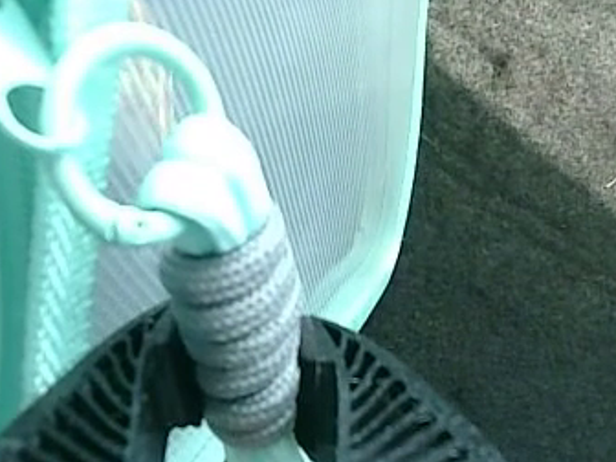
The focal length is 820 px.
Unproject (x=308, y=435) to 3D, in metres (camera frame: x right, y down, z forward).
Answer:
(0.000, 0.032, 0.131)

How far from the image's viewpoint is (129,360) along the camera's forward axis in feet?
0.395

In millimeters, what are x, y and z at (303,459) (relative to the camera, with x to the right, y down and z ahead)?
(-1, 37, 137)

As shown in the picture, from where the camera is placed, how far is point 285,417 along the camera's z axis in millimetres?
132

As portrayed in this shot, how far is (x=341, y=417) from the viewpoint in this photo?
0.108 metres

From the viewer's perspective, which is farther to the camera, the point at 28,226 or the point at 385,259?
the point at 385,259

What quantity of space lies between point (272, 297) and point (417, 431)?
0.031m

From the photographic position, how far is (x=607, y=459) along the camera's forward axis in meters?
0.304

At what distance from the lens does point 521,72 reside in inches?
12.69

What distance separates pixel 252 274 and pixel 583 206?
228 millimetres

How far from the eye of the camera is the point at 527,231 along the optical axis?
12.34 inches

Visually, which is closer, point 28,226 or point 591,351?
point 28,226

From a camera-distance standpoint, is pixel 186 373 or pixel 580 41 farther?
pixel 580 41

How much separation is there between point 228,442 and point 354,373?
2.7 centimetres

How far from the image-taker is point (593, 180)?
318mm

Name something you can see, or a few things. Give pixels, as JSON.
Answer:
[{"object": "mint pouch", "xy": [264, 48]}]

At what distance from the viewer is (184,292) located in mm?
118

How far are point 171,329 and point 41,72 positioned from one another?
0.139 feet
